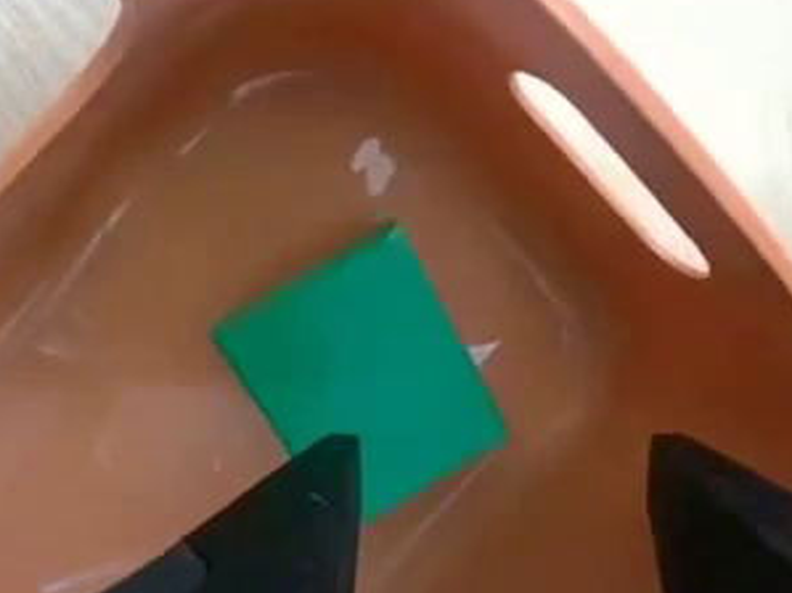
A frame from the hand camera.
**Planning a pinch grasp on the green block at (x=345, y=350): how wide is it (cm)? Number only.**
3.2

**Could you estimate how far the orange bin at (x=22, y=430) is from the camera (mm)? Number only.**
137

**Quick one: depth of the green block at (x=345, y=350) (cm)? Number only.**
13.6

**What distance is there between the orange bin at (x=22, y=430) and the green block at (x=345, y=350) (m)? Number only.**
0.054

